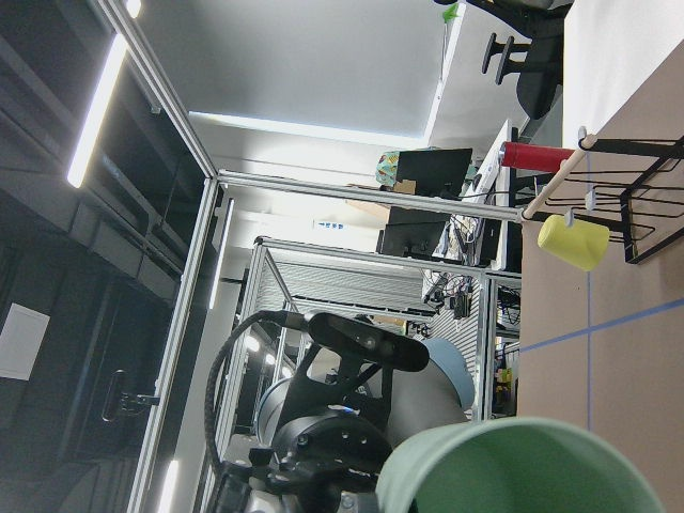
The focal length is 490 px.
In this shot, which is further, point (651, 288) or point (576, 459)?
point (651, 288)

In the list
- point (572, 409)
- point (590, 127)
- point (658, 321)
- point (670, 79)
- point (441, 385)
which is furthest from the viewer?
point (590, 127)

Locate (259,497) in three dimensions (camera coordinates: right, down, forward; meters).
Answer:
(-0.036, 0.105, 0.212)

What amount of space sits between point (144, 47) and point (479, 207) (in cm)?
90.9

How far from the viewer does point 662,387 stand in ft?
2.274

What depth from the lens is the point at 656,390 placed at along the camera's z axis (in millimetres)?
706

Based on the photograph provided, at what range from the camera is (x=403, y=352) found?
1.091 ft

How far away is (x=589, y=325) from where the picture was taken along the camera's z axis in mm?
942

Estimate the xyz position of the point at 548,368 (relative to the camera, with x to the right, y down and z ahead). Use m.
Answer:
(0.465, 0.256, 1.110)

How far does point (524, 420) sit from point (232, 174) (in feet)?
4.435

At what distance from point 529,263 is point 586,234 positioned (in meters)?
0.605

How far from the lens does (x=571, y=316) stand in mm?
1023

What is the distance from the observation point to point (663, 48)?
2.911ft

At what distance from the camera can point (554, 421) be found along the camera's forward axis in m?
0.167

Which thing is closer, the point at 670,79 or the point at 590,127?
the point at 670,79

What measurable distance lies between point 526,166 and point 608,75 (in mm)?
264

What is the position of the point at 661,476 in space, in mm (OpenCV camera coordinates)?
(437, 304, 672)

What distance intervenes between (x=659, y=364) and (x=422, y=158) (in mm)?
1600

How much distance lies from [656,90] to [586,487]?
0.842 meters

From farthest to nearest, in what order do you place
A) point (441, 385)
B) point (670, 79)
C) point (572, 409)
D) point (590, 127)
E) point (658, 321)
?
point (590, 127) → point (572, 409) → point (670, 79) → point (658, 321) → point (441, 385)

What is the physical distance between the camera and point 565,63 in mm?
1402

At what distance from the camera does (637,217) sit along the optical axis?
81.6 cm

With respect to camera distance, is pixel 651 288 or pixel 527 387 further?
pixel 527 387
